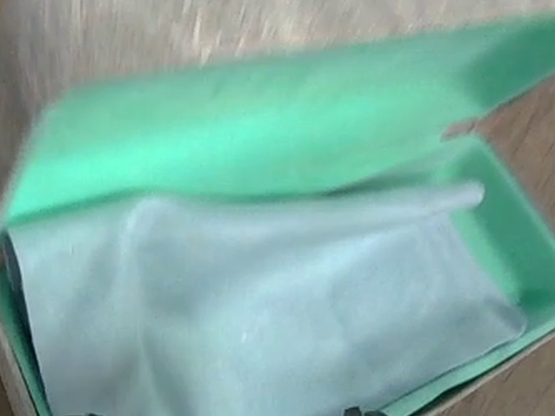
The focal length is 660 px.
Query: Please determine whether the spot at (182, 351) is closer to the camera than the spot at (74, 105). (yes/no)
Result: no
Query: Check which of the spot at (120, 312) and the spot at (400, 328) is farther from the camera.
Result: I think the spot at (400, 328).
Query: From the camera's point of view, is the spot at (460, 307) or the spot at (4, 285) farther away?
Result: The spot at (460, 307) lies farther out.
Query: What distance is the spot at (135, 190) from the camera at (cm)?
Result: Somewhere near 13.1 centimeters.
